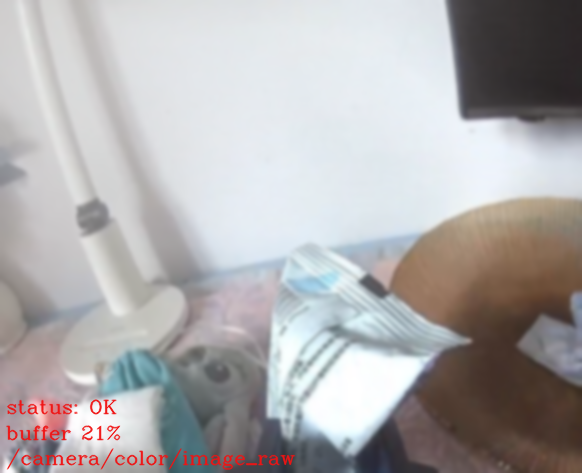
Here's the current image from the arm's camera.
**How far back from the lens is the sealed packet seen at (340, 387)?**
Its depth is about 9.6 cm.

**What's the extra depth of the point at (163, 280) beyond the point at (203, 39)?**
Looks like 13.9 cm.

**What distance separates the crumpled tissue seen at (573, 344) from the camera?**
That's 23.5 cm.

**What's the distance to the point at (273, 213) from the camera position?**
It's 47.9 cm away.

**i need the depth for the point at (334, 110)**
I'd say 42.0 cm.

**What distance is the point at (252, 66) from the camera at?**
Roughly 39.7 cm.

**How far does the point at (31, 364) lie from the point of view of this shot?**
About 41.3 cm.

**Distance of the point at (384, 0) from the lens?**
Estimated at 36.0 cm.

